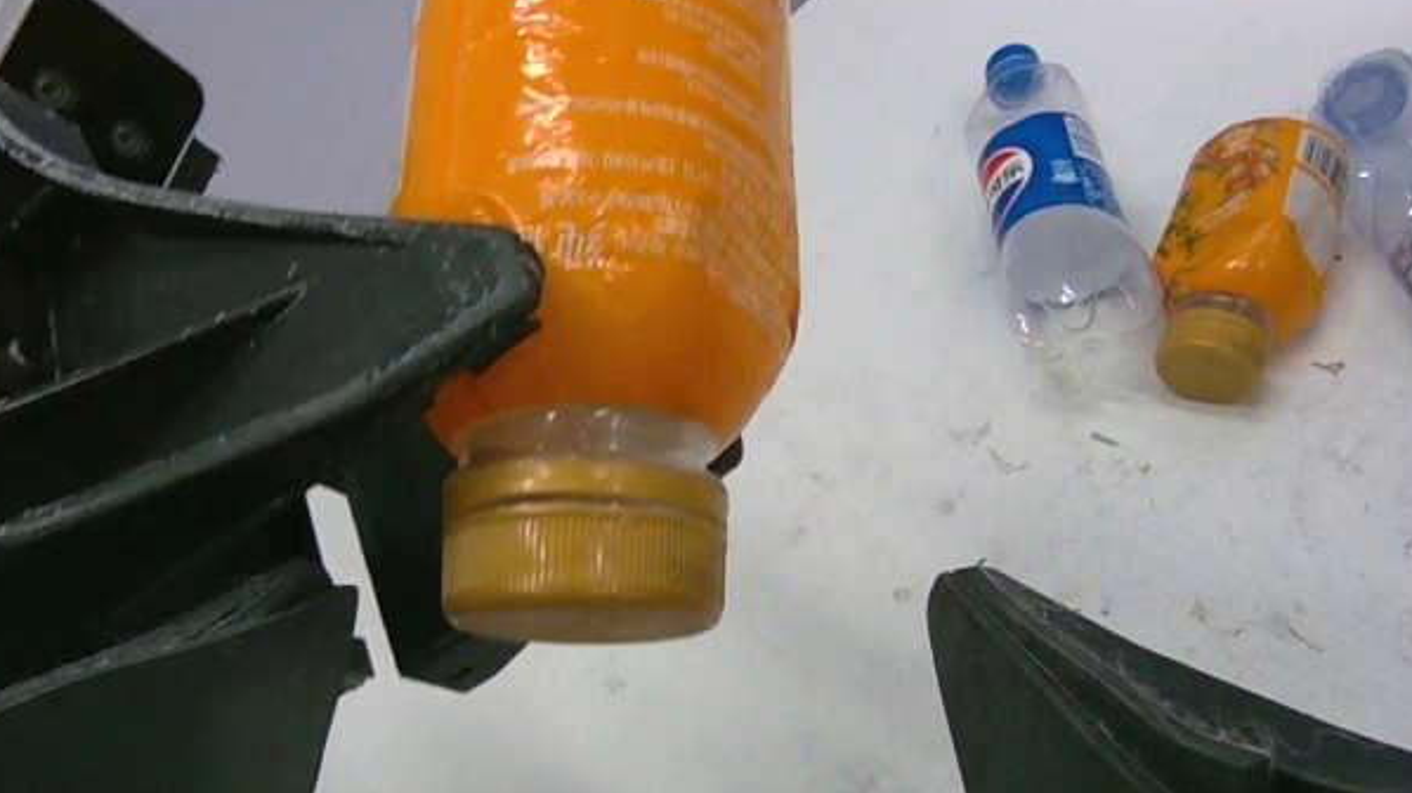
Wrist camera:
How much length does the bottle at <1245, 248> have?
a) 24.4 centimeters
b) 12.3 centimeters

b

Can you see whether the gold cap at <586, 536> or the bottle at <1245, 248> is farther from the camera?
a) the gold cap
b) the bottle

b

